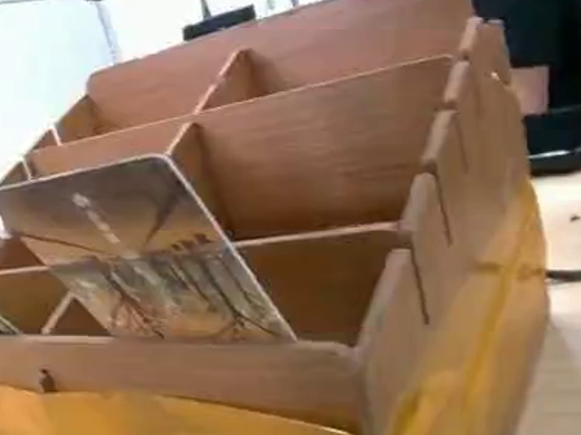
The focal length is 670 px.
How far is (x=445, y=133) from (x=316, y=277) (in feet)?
0.163

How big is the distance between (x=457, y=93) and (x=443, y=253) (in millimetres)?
47

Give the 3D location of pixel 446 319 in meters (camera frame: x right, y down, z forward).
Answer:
(0.037, 0.024, 0.166)

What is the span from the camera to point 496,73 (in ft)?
0.753

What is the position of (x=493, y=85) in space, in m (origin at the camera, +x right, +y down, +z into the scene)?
(0.065, -0.043, 0.222)

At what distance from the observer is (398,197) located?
0.221 m

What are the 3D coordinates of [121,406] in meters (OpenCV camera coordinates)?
(-0.044, 0.049, 0.171)

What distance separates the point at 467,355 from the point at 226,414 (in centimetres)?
6.4

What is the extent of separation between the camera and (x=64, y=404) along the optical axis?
0.597 feet

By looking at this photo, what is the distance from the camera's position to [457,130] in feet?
0.605

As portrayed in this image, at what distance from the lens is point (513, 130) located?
242mm

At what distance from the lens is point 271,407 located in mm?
148

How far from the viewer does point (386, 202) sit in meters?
0.223

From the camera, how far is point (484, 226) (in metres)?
0.199

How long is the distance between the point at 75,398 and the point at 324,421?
3.02 inches

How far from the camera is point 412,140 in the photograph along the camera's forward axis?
21.3 cm
